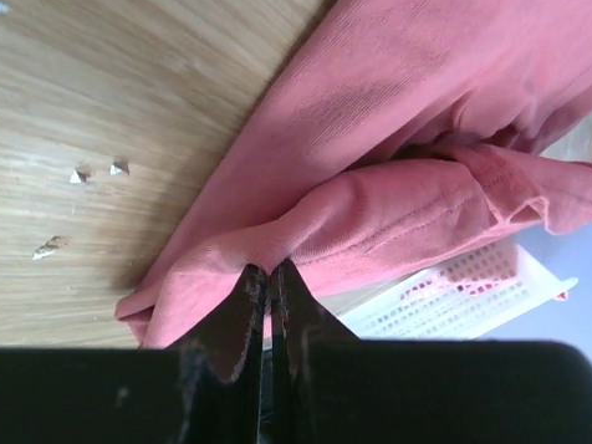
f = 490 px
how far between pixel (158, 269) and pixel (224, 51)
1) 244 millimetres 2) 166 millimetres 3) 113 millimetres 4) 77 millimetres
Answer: 3) 113 millimetres
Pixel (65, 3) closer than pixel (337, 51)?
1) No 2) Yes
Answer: 2) Yes
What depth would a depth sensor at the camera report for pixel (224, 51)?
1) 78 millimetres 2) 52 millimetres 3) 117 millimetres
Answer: 3) 117 millimetres
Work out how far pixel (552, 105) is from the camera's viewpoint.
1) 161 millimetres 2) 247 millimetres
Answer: 2) 247 millimetres
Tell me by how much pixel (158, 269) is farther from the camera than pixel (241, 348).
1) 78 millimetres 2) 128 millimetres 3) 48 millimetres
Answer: 2) 128 millimetres
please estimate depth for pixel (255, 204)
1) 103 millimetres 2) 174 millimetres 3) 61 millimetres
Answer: 2) 174 millimetres
